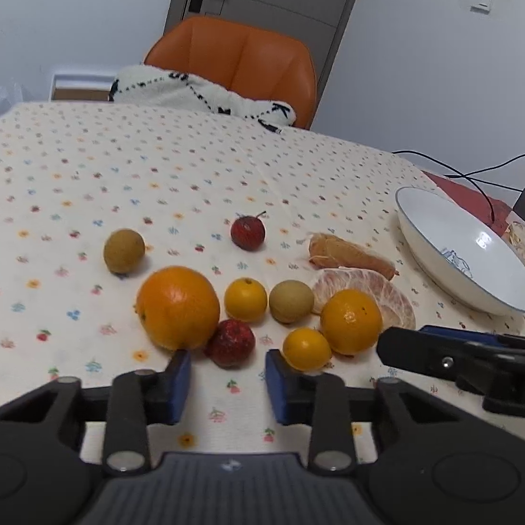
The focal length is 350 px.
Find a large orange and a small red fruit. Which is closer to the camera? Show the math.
Large orange: at (176, 307), depth: about 16.1 cm
Small red fruit: at (248, 229), depth: about 25.6 cm
Depths: 16.1 < 25.6
Answer: large orange
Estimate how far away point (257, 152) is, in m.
0.426
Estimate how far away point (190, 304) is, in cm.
16.4
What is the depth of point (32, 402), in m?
0.076
